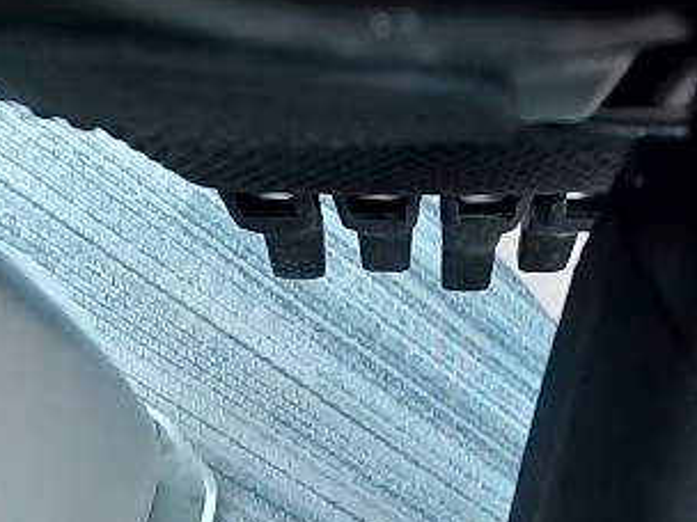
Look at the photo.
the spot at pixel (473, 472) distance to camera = 54.2 centimeters.
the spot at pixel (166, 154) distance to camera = 7.6 centimeters.
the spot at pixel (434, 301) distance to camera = 57.8 centimeters.
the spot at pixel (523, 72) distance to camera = 5.2 centimeters.
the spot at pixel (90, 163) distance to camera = 52.1 centimeters.
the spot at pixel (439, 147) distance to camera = 6.7 centimeters.
